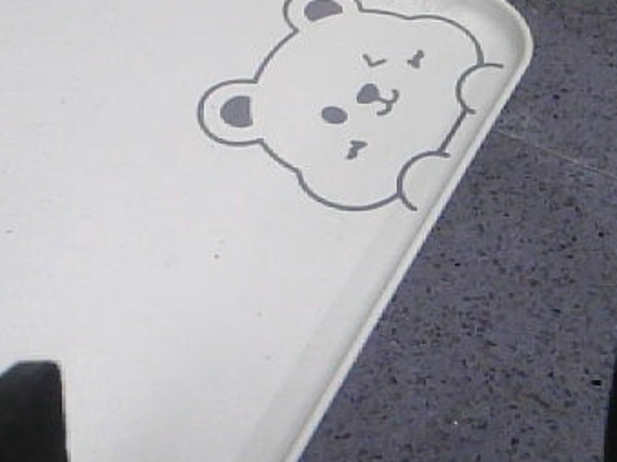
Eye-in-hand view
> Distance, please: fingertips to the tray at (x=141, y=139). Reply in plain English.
The Euclidean distance from the gripper fingertips to the tray at (x=141, y=139) is 25.1 centimetres.
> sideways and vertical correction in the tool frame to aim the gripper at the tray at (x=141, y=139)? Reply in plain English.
In gripper coordinates, pointing the fingers straight at the tray at (x=141, y=139) calls for a shift of 7.2 centimetres left and 4.3 centimetres down.
